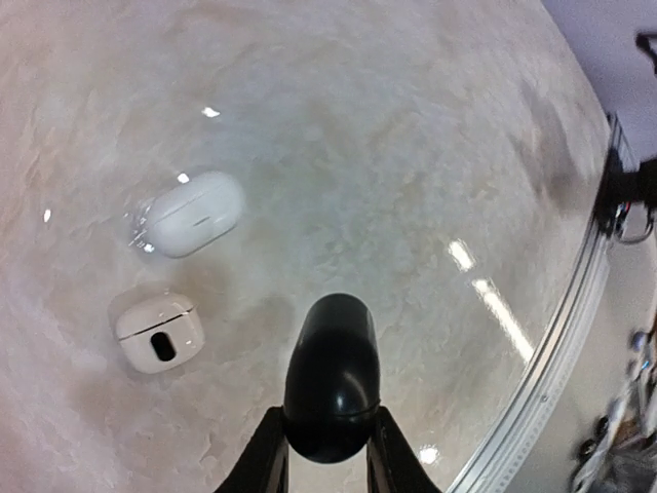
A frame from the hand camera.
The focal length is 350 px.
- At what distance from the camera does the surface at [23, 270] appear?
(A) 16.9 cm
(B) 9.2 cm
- A
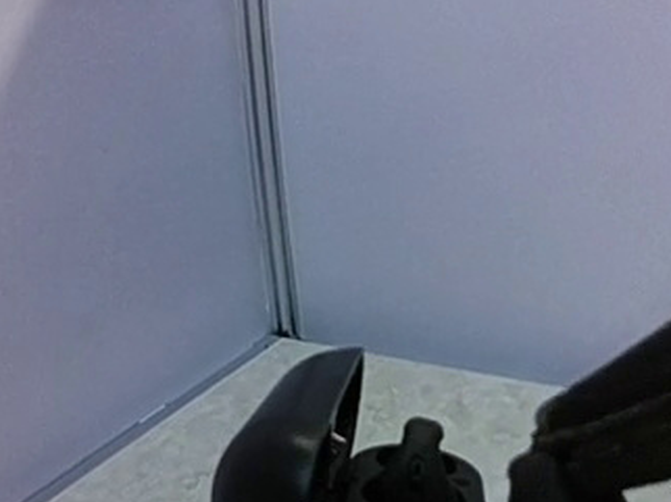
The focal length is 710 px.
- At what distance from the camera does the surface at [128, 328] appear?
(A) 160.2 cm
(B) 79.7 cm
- B
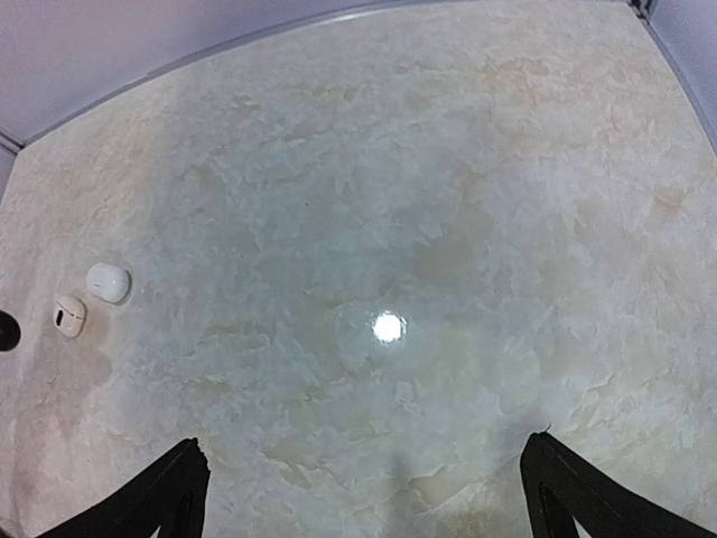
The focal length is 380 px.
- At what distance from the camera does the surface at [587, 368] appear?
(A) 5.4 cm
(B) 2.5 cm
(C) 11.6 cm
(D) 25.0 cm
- D
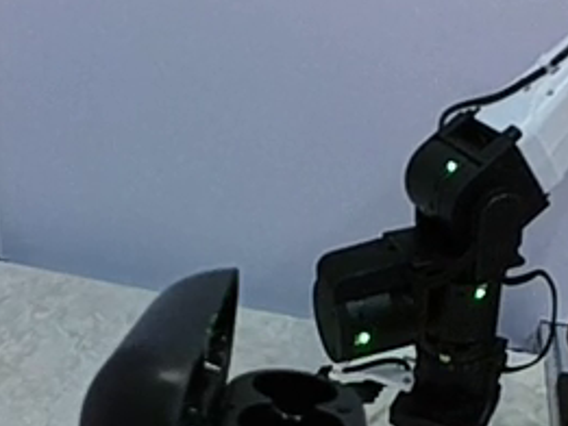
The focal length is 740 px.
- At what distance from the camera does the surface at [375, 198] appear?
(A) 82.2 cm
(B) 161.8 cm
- A
